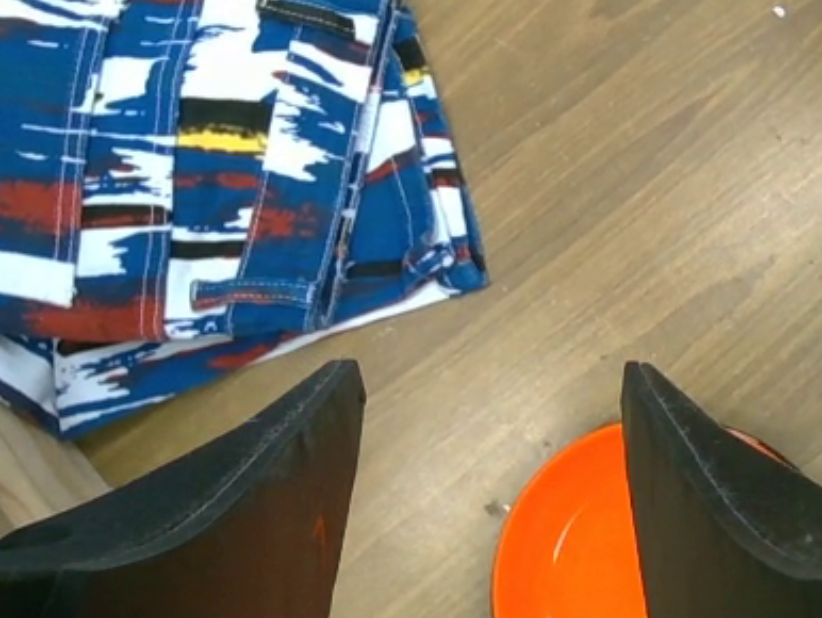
Operator: Is the part of the orange-red bowl located at (584, 608) lost if only the left half of the frame is kept?
Robot: Yes.
Operator: Once the photo is flipped left to right, which side of the frame holds the patterned cloth located at (137, 139), left or right?
Robot: Right.
